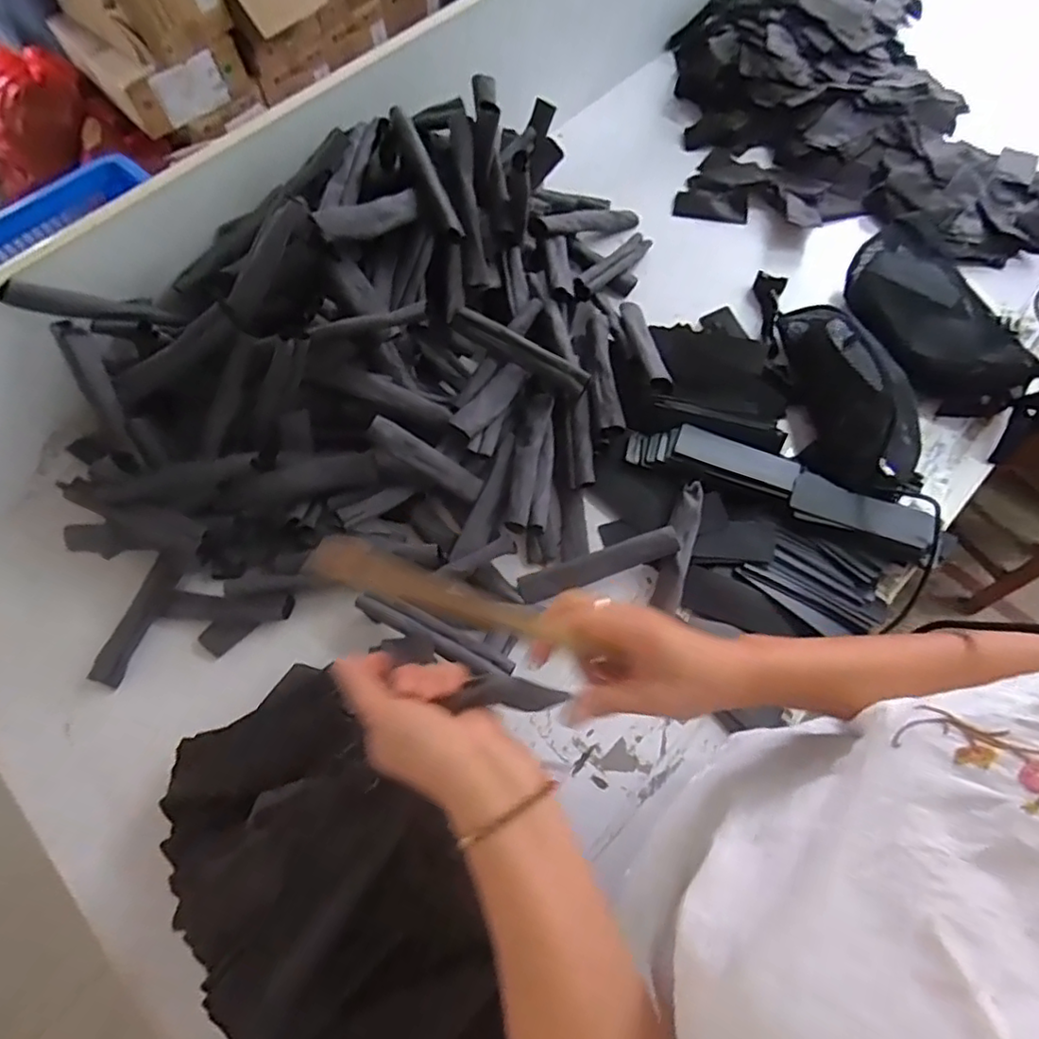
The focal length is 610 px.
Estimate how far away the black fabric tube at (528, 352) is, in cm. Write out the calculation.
Edge pixels: (453, 317), (585, 387)
Physical size ≈ 18.9 cm
Size in pixels = √((585 - 453)² + (387 - 317)²) = 149 px
Distance from the camera = focal length × physical size / size in pixels = 610 × 18.9 / 149 = 77.4 cm
